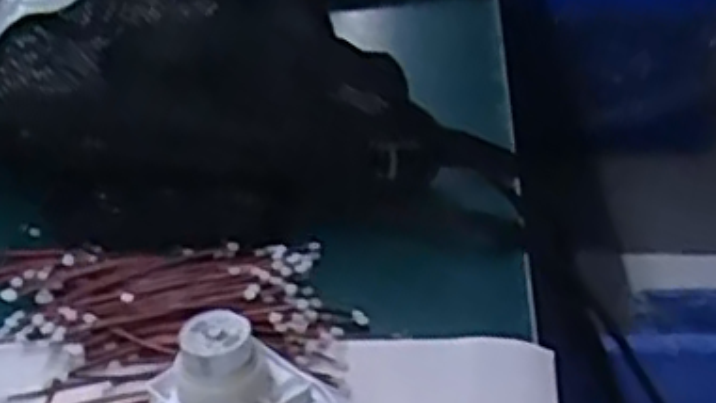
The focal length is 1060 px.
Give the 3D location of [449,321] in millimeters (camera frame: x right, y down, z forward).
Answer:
(45, 59, 522)

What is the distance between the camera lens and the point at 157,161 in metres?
0.550

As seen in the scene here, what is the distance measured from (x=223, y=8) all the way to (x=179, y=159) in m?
0.080

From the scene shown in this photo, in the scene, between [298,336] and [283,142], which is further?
[283,142]

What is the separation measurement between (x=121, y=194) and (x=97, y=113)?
0.044 m

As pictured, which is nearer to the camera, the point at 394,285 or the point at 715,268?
the point at 394,285

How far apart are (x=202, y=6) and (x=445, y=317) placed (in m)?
0.200

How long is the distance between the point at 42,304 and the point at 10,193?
0.103 m

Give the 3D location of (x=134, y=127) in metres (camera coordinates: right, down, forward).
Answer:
(-0.113, -0.038, 0.547)

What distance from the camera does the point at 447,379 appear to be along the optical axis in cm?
46.3

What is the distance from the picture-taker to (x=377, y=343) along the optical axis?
0.478 m

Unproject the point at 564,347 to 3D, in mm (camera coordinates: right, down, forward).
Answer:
(147, 104, 755)

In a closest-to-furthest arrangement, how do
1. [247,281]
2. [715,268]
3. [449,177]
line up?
1. [247,281]
2. [449,177]
3. [715,268]

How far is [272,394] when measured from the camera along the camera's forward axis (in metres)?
0.373

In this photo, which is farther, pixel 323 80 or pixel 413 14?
pixel 413 14

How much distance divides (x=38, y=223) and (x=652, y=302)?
2.717 feet

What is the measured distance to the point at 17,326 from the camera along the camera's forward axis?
1.628ft

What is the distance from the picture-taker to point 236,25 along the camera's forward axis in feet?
1.743

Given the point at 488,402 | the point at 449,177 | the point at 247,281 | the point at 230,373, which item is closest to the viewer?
the point at 230,373

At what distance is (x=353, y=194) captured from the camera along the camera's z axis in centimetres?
54.3

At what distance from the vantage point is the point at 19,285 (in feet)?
1.691

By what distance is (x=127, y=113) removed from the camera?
0.544 m

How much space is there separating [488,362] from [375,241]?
10.1 cm
